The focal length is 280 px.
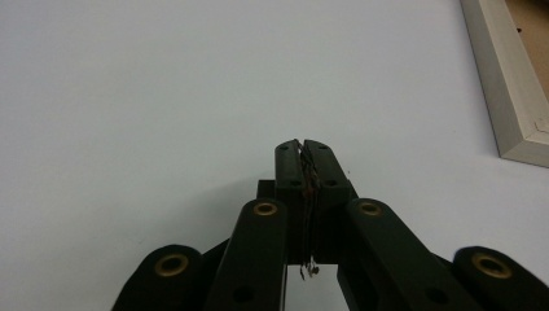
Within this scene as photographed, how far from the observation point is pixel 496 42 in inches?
8.30

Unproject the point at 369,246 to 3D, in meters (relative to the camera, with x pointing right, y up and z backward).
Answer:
(0.020, -0.020, -0.060)

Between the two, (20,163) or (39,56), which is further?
(39,56)

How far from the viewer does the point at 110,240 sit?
135 millimetres

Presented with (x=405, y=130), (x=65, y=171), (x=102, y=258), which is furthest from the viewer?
(x=405, y=130)

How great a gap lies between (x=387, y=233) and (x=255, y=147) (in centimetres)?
11.3

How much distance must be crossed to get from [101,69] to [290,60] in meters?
0.137

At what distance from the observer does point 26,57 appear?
8.00 inches

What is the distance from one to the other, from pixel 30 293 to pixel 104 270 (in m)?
0.029

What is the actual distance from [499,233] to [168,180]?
0.176 meters

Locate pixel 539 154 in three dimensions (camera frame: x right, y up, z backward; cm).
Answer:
(15.5, 0.1, -16.3)

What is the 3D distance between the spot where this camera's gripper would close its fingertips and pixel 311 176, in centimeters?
2.5

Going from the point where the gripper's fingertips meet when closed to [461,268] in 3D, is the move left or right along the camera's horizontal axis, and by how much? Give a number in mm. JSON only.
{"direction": "right", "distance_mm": 28}

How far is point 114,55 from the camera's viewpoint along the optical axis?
0.209 metres

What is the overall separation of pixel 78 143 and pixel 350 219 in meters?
0.165

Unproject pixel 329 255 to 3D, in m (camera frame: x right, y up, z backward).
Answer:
(0.016, -0.029, -0.082)

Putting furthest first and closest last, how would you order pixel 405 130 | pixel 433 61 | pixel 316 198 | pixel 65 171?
pixel 433 61, pixel 405 130, pixel 65 171, pixel 316 198

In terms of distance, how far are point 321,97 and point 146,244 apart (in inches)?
5.40

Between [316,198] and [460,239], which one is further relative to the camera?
[460,239]

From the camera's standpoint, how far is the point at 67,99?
18.3cm

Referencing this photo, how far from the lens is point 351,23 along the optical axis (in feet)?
0.794

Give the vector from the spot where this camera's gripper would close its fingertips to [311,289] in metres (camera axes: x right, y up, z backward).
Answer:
(0.007, -0.053, -0.013)

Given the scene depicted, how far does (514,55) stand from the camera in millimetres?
205

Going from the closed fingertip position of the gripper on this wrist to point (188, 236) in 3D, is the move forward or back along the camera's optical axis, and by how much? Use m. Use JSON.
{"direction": "forward", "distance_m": 0.024}

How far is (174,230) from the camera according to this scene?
13.9cm

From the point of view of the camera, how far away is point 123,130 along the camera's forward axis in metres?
0.171
